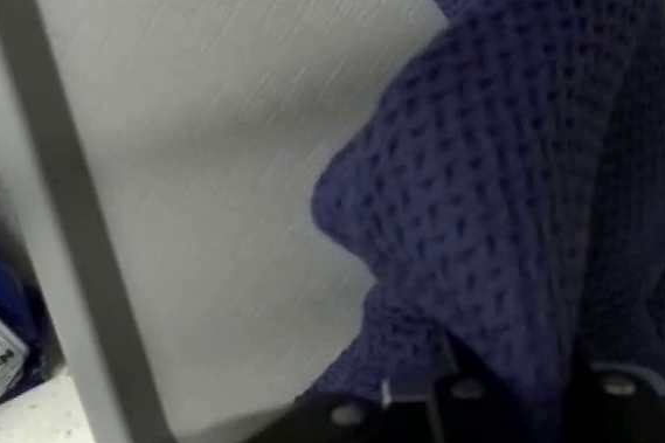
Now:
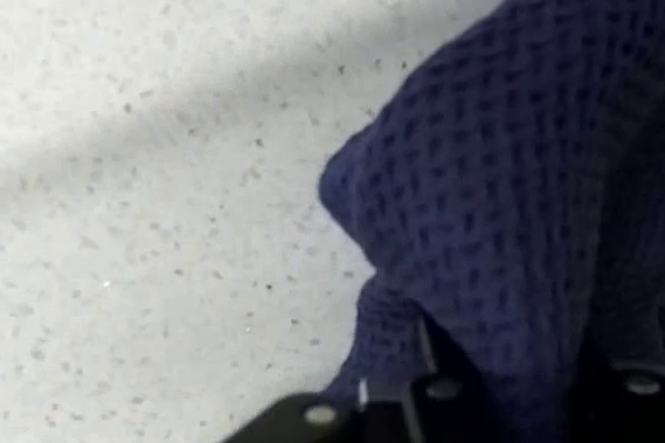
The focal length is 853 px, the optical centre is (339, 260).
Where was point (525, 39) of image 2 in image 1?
moved
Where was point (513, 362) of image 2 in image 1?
moved
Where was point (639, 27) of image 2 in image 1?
moved
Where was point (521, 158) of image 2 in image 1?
moved
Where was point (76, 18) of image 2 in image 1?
out of view
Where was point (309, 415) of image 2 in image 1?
on the gripper
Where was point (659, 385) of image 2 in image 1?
on the gripper
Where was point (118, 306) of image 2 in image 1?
out of view
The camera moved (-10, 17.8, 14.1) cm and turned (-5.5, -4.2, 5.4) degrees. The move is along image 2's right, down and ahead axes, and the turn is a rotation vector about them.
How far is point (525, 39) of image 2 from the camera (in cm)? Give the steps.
In image 1: it moved, so can't triangulate
Depth ≈ 13.5 cm
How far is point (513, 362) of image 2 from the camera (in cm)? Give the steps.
In image 1: it moved, so can't triangulate
Depth ≈ 13.1 cm
